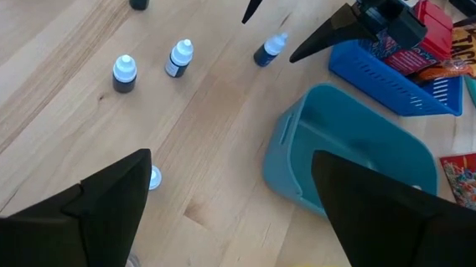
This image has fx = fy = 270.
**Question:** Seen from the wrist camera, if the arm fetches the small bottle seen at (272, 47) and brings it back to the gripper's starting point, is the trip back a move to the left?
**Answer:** yes

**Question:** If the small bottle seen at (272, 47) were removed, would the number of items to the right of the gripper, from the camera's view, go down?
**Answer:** yes

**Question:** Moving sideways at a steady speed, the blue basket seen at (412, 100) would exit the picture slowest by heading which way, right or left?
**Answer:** left

